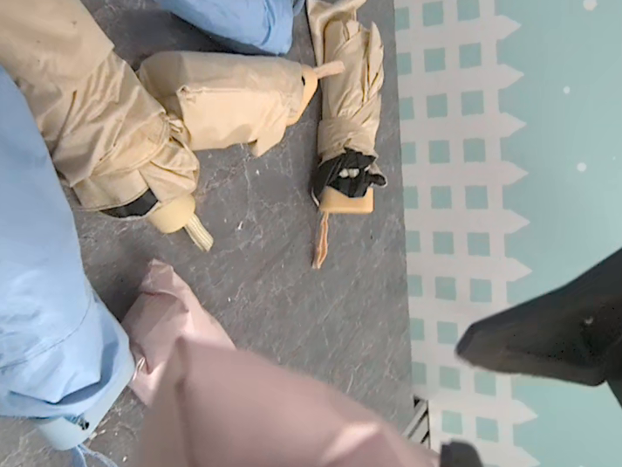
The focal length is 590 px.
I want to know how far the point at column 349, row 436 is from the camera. 8.3 centimeters
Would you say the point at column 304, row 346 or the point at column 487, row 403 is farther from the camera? the point at column 487, row 403
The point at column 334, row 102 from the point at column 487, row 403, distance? 48.1 centimeters
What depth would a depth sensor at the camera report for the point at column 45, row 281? 25.7 centimeters
